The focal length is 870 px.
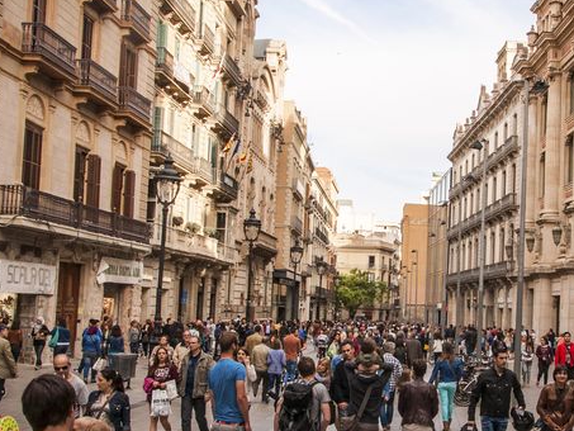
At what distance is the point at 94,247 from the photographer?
29754 millimetres

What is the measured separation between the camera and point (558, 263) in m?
44.2

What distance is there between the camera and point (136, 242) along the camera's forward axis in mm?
32798

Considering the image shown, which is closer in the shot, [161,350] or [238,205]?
[161,350]

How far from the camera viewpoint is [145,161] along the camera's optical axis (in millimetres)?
34715

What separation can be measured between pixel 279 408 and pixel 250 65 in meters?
48.8

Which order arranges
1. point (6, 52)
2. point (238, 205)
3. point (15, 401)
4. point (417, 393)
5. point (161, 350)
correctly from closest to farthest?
point (417, 393) < point (161, 350) < point (15, 401) < point (6, 52) < point (238, 205)

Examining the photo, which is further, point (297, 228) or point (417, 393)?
point (297, 228)

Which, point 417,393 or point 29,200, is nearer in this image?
point 417,393

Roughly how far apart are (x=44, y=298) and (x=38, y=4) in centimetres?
862

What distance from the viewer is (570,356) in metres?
22.5

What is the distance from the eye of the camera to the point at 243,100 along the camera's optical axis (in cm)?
5410

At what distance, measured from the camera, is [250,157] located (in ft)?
184

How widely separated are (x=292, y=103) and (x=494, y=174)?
63.6ft

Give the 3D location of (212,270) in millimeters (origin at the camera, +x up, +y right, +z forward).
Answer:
(-3045, -4090, 47985)

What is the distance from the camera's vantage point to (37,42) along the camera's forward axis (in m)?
24.7

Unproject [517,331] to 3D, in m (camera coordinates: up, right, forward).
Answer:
(-3.25, 6.46, 23.81)

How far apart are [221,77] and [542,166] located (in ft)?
67.9

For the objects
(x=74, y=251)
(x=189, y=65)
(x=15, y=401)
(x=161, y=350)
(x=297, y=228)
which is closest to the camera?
(x=161, y=350)

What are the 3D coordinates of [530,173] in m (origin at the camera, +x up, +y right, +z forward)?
(2.73, 15.57, 54.63)

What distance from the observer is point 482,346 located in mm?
35241

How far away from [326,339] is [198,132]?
16.3 metres

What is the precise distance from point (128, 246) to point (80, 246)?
332 centimetres
